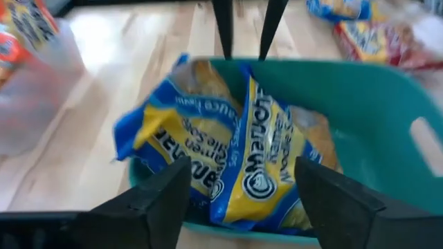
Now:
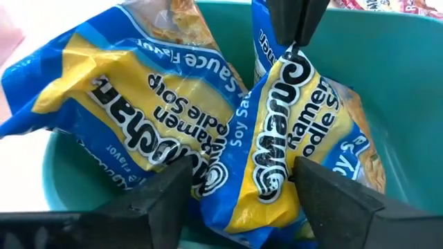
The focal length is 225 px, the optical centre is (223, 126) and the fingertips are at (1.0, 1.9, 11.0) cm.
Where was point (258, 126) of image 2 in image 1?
[246, 150]
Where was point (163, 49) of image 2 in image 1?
[190, 101]
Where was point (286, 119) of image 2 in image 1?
[262, 143]
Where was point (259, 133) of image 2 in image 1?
[247, 155]
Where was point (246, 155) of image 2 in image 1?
[238, 171]
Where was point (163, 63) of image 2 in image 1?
[191, 110]
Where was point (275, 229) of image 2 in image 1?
[260, 219]
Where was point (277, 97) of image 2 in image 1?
[255, 130]
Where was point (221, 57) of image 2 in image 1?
[228, 102]
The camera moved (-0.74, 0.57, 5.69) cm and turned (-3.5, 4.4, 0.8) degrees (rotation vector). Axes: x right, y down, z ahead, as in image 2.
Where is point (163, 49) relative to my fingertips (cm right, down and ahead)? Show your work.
Match in image 1: (190, 101)
Lens distortion: small
Corrected for the turn = (190, 101) rotated by (3.5, -4.4, -0.8) degrees = (171, 87)
Shift in y = 87 - 49 = 38 px
Pixels from centre = 87 - 126 = -39 px
Depth = (focal length × move down - pixels from centre × move ahead) / shift = (225 × 0.57 - (-39) × 5.69) / 38 = (128.25 - (-221.91)) / 38 = 350.16 / 38 = 9.2 cm
Right of the camera = (x - centre x) × depth / focal length = (163 - 223) × 9.2 / 225 = -2.5 cm
Down from the camera = (y - centre y) × depth / focal length = (49 - 126) × 9.2 / 225 = -3.1 cm
Offset = (right, down, depth) - fingertips = (-2.5, -3.1, 9.2) - (1.0, 1.9, 11.0) = (-3.5, -5.0, -1.8) cm
Between the fingers? no
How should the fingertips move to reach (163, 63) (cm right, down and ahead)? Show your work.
Match in image 1: (191, 110)
Lens distortion: small
Corrected for the turn = (191, 110) rotated by (3.5, -4.4, -0.8) degrees = (173, 96)
Shift in y = 96 - 63 = 33 px
Pixels from centre = 96 - 126 = -30 px
Depth = (focal length × move down - pixels from centre × move ahead) / shift = (225 × 0.57 - (-30) × 5.69) / 33 = (128.25 - (-170.7)) / 33 = 298.95 / 33 = 9.1 cm
Right of the camera = (x - centre x) × depth / focal length = (163 - 223) × 9.1 / 225 = -2.4 cm
Down from the camera = (y - centre y) × depth / focal length = (63 - 126) × 9.1 / 225 = -2.5 cm
Offset = (right, down, depth) - fingertips = (-2.4, -2.5, 9.1) - (1.0, 1.9, 11.0) = (-3.4, -4.4, -1.9) cm
Between the fingers? no
